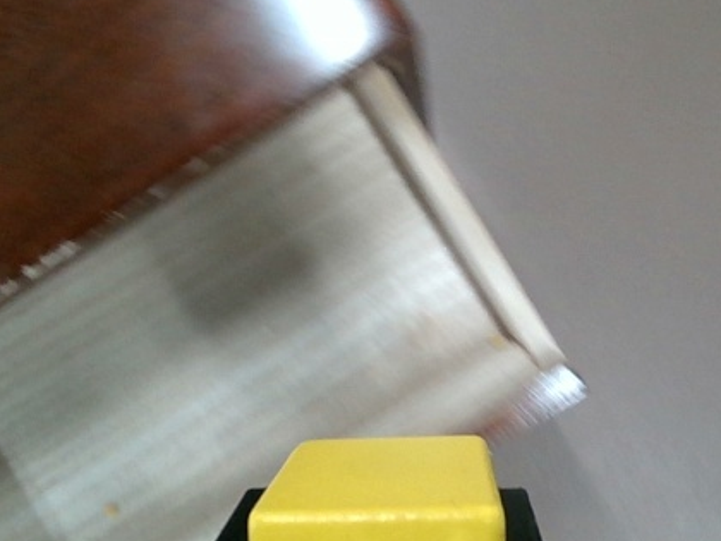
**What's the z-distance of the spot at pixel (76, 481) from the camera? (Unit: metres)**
0.330 metres

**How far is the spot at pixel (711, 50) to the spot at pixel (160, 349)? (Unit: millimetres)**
383 millimetres

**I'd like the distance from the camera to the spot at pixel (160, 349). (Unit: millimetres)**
326 millimetres

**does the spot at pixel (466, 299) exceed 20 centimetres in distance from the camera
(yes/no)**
yes

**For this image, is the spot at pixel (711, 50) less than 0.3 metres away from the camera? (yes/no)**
no

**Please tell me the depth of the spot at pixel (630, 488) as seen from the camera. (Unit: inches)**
15.9 inches

